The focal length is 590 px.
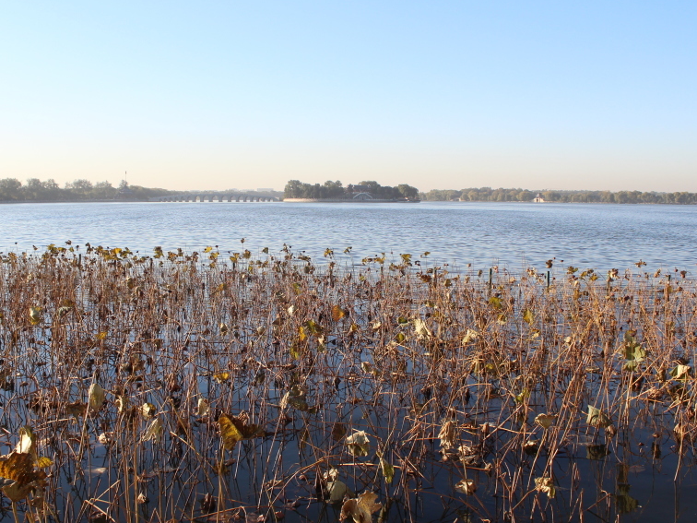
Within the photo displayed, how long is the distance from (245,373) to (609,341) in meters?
4.59

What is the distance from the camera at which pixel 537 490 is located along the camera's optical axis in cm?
395

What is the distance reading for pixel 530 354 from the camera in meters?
6.93

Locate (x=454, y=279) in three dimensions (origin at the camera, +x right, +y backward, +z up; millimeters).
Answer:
(2149, -12069, -376)

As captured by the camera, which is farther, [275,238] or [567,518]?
[275,238]

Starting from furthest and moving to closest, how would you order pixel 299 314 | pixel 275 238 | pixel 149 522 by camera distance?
pixel 275 238
pixel 299 314
pixel 149 522

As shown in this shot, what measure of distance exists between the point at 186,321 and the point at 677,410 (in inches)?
274

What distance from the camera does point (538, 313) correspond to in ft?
30.2

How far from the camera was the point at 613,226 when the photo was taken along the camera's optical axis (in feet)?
164

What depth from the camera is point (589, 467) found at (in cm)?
474

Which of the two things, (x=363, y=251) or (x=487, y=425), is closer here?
(x=487, y=425)

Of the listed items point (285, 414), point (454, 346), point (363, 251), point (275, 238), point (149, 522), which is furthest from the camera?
point (275, 238)

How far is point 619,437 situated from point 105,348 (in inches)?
194

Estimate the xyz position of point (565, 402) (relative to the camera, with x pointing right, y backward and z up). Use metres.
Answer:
(1.54, -4.23, -1.00)

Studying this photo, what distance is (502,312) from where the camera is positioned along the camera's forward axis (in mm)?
7774

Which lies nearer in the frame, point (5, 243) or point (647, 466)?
point (647, 466)

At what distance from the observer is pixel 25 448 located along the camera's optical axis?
235cm

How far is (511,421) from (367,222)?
5097 cm

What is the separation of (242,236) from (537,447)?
3138 centimetres

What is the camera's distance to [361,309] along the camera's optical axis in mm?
9932

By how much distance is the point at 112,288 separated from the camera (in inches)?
424

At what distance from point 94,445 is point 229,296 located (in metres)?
6.37

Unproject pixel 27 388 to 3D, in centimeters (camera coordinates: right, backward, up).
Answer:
(-331, -591, -131)
